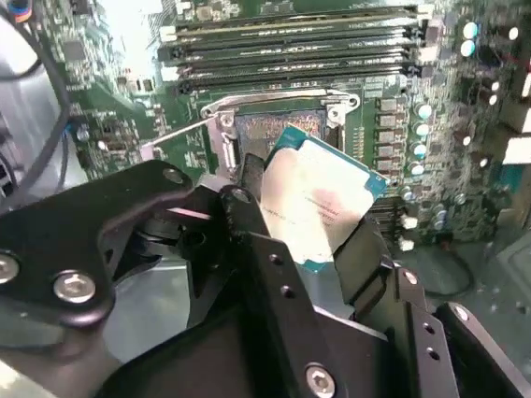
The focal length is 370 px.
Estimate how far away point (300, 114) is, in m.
0.24
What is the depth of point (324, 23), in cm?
21.4
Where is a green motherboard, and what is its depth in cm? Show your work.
Position in the image: (399, 83)
Edges: (73, 124), (501, 124)
Apparent span = 501 - 73 = 428 px
Real span ≈ 28.5 cm
Distance = focal length · real span / apparent span = 370 · 28.5 / 428 = 24.6 cm
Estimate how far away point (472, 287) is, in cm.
25.5
